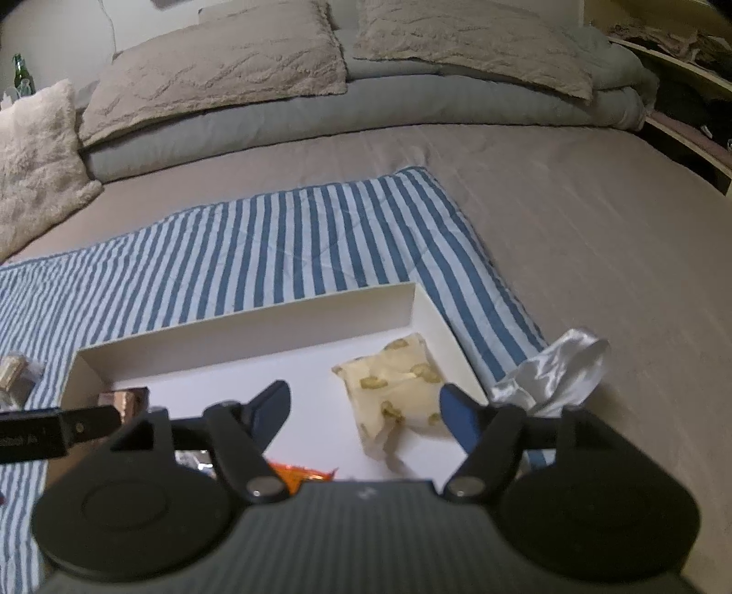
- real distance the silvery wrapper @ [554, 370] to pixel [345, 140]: 26.3 inches
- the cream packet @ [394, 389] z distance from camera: 8.5 inches
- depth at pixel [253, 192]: 20.8 inches
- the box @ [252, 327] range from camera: 10.4 inches
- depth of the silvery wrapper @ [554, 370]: 8.1 inches
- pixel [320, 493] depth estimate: 2.2 inches
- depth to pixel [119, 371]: 9.8 inches
